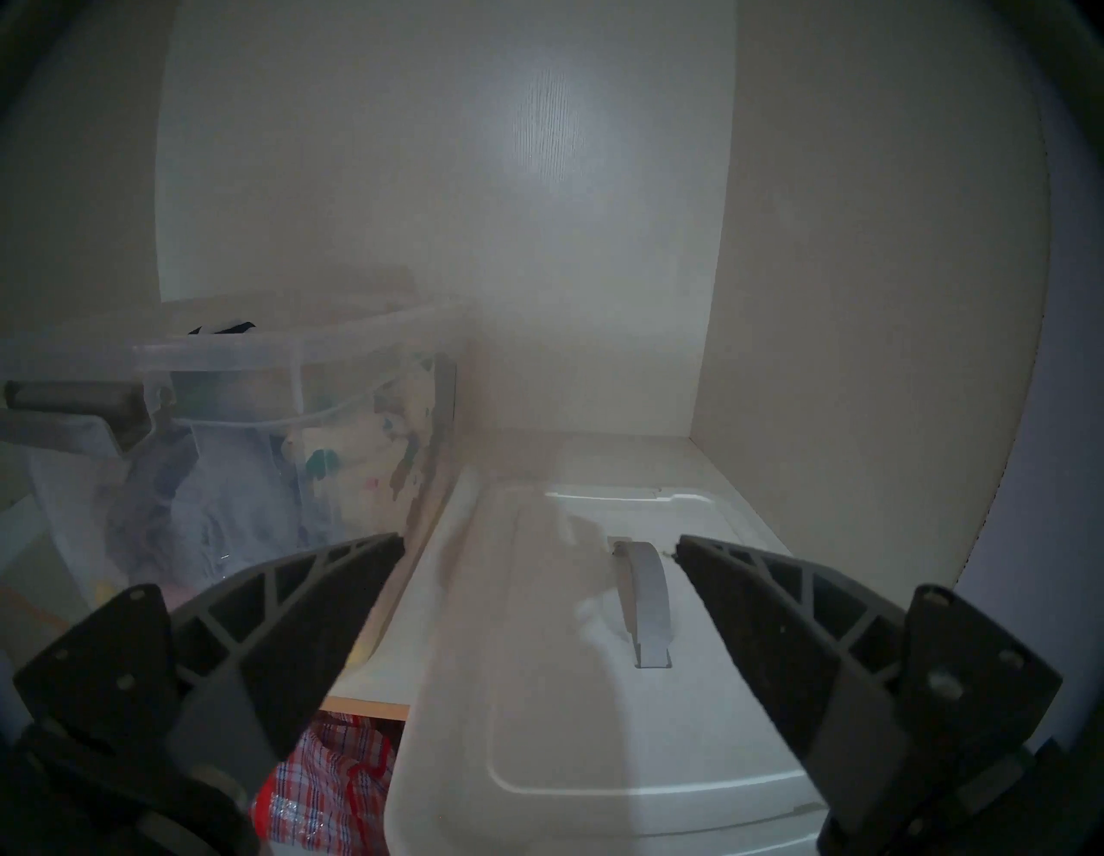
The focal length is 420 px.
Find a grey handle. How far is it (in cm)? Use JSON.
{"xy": [645, 566], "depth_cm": 31.5}
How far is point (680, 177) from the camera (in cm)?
60.4
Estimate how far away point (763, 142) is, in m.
0.492
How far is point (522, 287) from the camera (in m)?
0.662
